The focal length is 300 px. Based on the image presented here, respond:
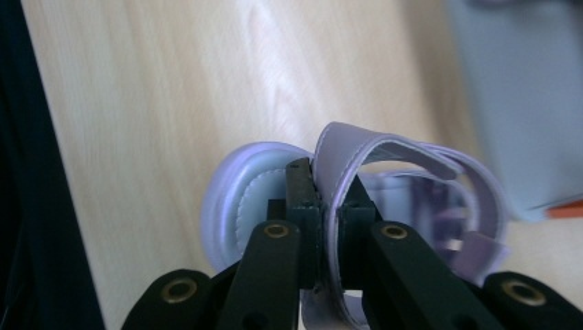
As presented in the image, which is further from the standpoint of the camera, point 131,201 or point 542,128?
point 542,128

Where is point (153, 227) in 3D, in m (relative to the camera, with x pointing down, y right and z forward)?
(0.037, -0.081, 0.175)

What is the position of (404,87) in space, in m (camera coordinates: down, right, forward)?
(-0.056, 0.082, 0.215)

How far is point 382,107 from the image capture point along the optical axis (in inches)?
8.26

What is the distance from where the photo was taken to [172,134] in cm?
18.1

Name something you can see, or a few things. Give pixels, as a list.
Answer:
- small pale purple sandal (237, 200)

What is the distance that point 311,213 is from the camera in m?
0.079

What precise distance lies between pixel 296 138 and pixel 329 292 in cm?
12.4

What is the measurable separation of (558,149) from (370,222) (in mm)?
245

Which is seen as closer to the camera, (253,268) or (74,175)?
(253,268)

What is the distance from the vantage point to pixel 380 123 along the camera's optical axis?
0.684 ft

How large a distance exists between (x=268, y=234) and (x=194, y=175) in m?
0.122

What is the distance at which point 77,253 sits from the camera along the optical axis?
168 mm

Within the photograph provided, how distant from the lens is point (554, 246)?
0.228 metres

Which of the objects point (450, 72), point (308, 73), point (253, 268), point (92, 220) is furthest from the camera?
point (450, 72)

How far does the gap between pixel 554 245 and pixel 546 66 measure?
14.1 centimetres

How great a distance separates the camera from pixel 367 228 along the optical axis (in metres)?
0.079

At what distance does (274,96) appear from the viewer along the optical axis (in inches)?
7.67
